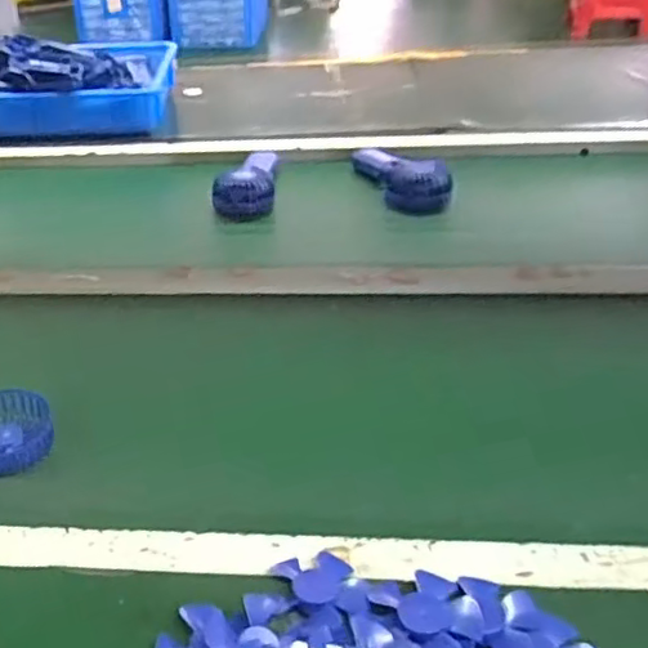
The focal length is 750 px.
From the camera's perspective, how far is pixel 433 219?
3.485ft

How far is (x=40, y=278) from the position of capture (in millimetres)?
852

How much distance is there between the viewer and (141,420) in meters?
0.872

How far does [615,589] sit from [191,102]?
3.530ft

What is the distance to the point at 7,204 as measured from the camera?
1434 mm

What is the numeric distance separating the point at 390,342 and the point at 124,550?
44.5cm

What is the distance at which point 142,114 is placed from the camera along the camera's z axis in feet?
3.846

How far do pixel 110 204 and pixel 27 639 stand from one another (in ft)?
3.201

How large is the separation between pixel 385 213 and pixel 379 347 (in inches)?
9.30

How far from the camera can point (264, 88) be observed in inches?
53.20

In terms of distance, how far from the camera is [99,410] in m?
0.855

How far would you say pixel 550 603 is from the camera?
54.8cm

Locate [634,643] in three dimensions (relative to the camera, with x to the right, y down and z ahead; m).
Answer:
(0.192, 0.205, 0.529)

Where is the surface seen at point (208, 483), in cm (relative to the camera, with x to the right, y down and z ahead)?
(-14.5, 19.2, 89.4)

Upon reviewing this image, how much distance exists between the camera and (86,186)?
1.352 meters

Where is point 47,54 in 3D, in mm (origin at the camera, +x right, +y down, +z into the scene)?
(-463, -448, 1184)

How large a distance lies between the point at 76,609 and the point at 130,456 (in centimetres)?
34.9
